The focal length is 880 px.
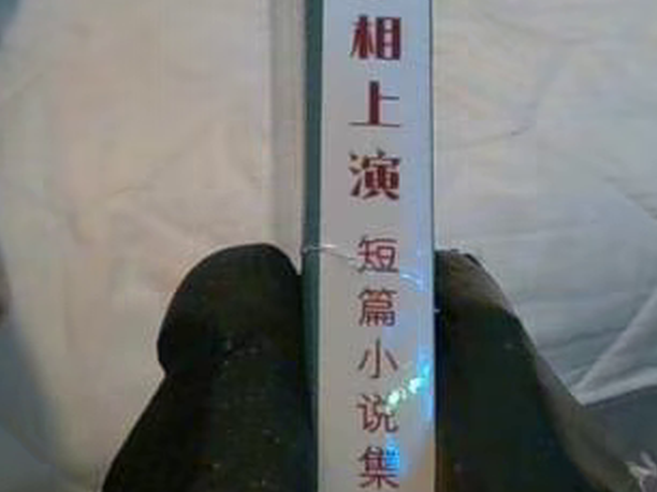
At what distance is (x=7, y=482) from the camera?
37.2cm

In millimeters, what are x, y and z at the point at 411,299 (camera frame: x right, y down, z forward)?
(7, 4, 73)

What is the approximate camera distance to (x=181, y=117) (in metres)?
0.45

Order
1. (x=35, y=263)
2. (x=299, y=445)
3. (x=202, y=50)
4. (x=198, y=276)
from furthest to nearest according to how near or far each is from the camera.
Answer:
(x=202, y=50) → (x=35, y=263) → (x=198, y=276) → (x=299, y=445)

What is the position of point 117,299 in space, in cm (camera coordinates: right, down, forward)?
(-9.4, 2.4, 38.6)

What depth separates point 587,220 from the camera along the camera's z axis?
43.3 cm

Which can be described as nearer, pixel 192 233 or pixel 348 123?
pixel 348 123

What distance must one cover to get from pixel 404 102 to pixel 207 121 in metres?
0.38

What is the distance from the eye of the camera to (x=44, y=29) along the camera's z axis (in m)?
0.52

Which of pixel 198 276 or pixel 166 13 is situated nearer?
pixel 198 276

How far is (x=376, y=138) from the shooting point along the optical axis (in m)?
0.08

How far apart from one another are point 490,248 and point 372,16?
34.9 cm

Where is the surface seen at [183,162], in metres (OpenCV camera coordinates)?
(-0.072, -0.042, 0.428)

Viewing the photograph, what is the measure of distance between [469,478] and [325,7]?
4.3 centimetres

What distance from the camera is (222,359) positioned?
0.07 meters

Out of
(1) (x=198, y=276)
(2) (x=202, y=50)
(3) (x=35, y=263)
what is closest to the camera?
(1) (x=198, y=276)

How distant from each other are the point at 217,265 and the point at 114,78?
41.4 cm

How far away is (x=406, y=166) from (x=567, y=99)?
41.5 centimetres

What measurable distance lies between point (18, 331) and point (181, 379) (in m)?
0.33

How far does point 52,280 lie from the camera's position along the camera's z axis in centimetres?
38.6

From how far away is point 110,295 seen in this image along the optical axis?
38.7 cm

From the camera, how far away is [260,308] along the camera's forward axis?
0.08 meters

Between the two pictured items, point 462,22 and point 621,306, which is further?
point 462,22
